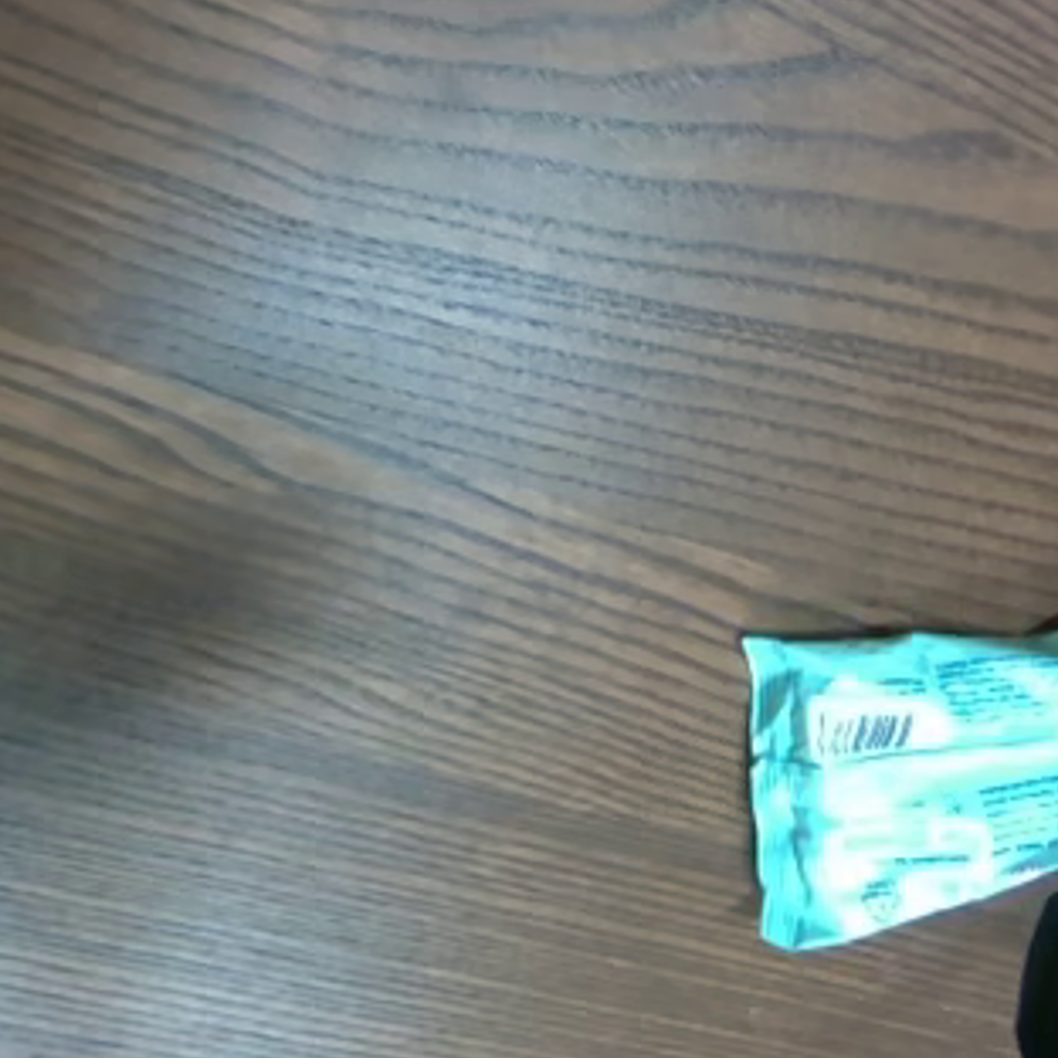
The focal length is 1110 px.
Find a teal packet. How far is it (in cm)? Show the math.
Location: (978, 764)
Opposite edges: (990, 638), (1012, 888)
Apparent size = √((1012 - 990)² + (888 - 638)²) = 251 px
Actual size ≈ 7.1 cm
Depth = focal length · actual size / apparent size = 1110 · 7.1 / 251 = 31.4 cm
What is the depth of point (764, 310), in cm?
26.1
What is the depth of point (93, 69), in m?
0.22
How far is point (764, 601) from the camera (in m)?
0.28
